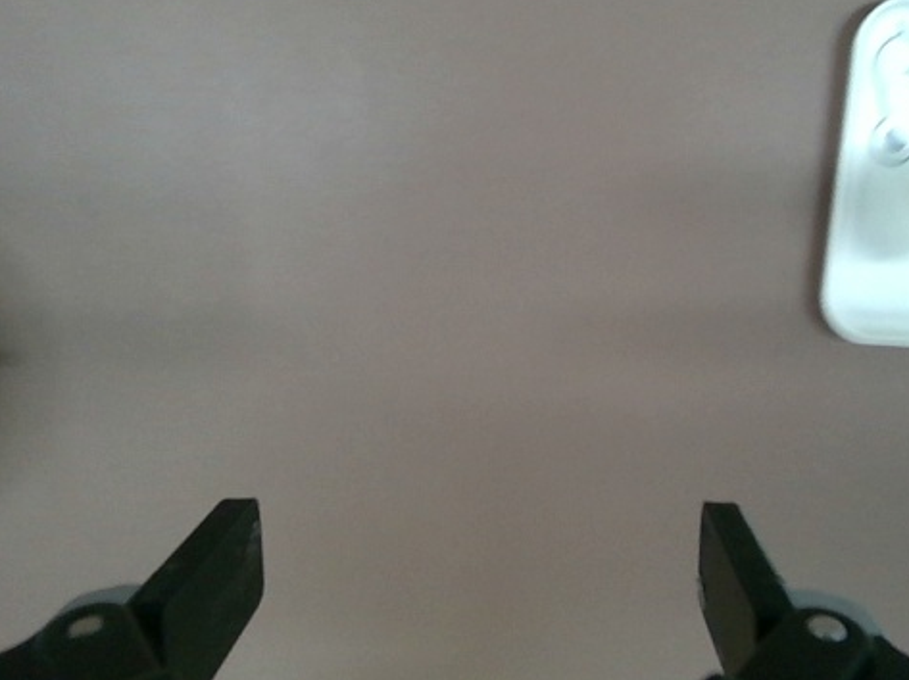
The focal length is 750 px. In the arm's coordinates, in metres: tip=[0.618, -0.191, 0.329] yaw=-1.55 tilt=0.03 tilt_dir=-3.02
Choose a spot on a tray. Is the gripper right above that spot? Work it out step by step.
Tray: pixel (867, 283)
Where the gripper would land: (510, 294)
Gap right in the image: about 0.237 m
Gap up in the image: about 0.004 m
Image right, in the arm's axes = (cos(yaw), sin(yaw)) = (cos(-1.55), sin(-1.55)) = (0.021, -1.000)
Image up, in the arm's axes = (-sin(yaw), cos(yaw)) = (1.000, 0.021)
Move = gap right * image right + gap up * image up = 0.237 * (0.021, -1.000) + 0.004 * (1.000, 0.021) = (0.009, -0.237) m
New position = tip + move = (0.618, -0.191) + (0.009, -0.237) = (0.627, -0.428) m
Length of the move = sqrt(0.009^2 + (-0.237)^2) = 0.237 m
Lined up (within 0.02 m)? 0.237 >= 0.02, so no
